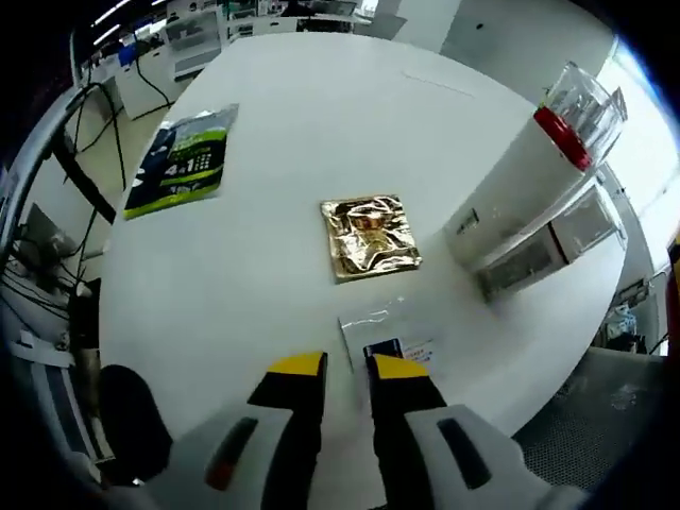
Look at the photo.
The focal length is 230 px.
How much further from the camera does pixel <257, 99> appear to be than the white tube near <508, 186>?
It's 0.133m farther away.

How much further from the camera does the white round table near <276, 117> appear to be than the gold foil sachet near <369, 237>?
It's 0.054m farther away.

How much further from the camera does pixel <299, 172> appear to be than pixel <215, 293>?
It's 0.050m farther away.

How much further from the camera does pixel <389, 151> appear to be than pixel <511, 228>?
It's 0.099m farther away.

Now find how far the white round table near <276, 117> is from the white tube near <508, 186>.
0.238m or so.

